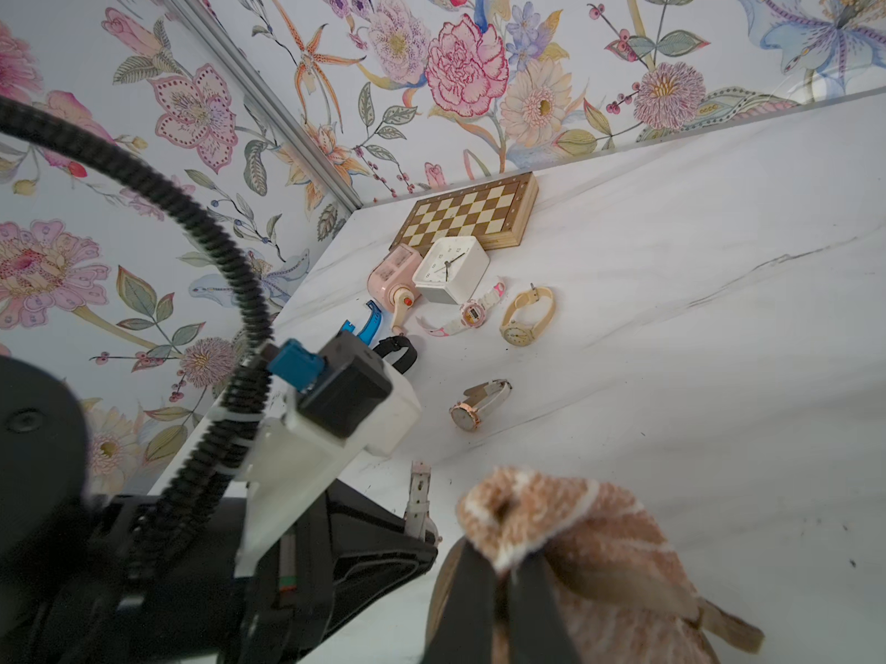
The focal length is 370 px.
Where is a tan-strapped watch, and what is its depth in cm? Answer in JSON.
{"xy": [518, 333], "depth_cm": 40.6}
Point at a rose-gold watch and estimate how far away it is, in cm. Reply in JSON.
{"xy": [485, 395], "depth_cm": 39.5}
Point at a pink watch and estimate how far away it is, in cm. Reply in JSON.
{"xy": [474, 310], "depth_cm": 45.8}
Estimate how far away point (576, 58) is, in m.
0.524
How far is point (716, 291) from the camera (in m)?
0.346
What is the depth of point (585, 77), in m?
0.539
